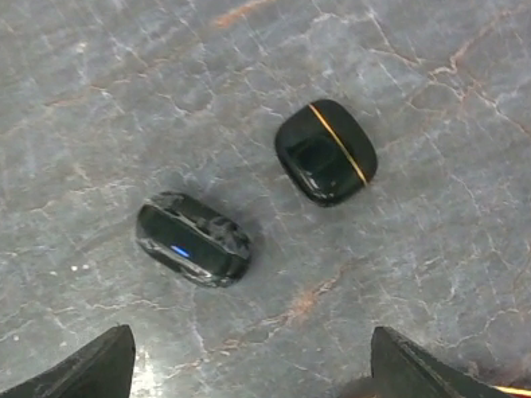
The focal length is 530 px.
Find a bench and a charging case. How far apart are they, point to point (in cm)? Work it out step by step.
Bench: at (476, 63), depth ~ 28.2 cm
Charging case: at (194, 241), depth ~ 27.4 cm
Difference across the image ~ 18.0 cm
Depth difference = 28.2 - 27.4 = 0.8 cm
Total distance = sqrt(difference across the image**2 + depth difference**2) = sqrt(18.0**2 + 0.8**2) = 18.0 cm
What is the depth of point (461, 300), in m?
0.280
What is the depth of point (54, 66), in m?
0.313
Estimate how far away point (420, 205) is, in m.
0.284
